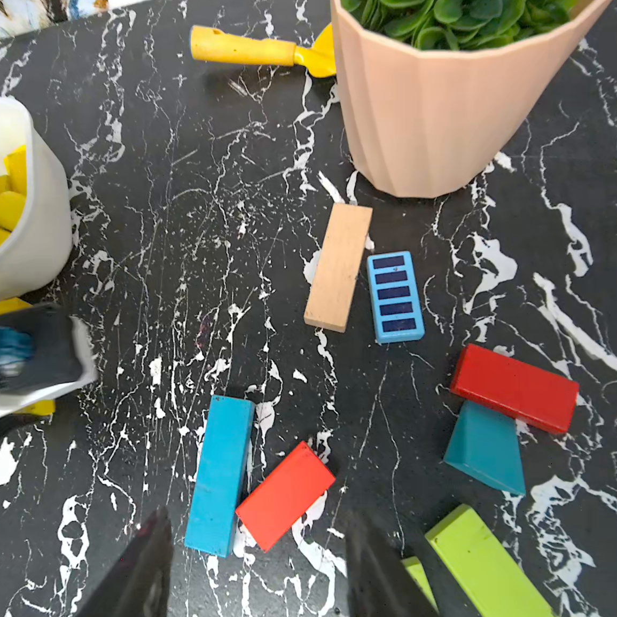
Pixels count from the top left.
Roughly how far is the blue bar seen at x=219, y=474 from the red block seen at x=286, y=498 in the actual scene? Measure in meters. Use a full sentence.
=> Between the blue bar seen at x=219, y=474 and the red block seen at x=286, y=498, the distance is 0.045 m.
Give me a length estimate for the red block seen at x=286, y=498. Measure in meters. Use a full sentence.
=> The true length of the red block seen at x=286, y=498, not its pixel size, is 0.060 m.
